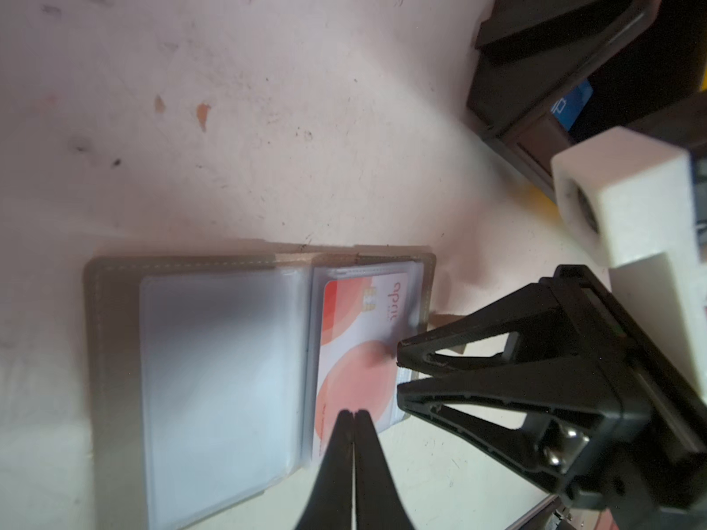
> How far does the camera sit from the card seen at [358, 349]? (Unit: cm)
15.2 centimetres
> What is the depth value of pixel [407, 423]? (Unit: cm)
20.5 centimetres
> I'm trying to tell which is farther from the camera, pixel [120, 226] or pixel [218, 305].
pixel [218, 305]
> What is the distance between the camera and pixel [491, 81]? (Unit: cm)
16.0 centimetres
> Can you tell me whether pixel [299, 433] or pixel [445, 243] is closer to the camera?
pixel [299, 433]
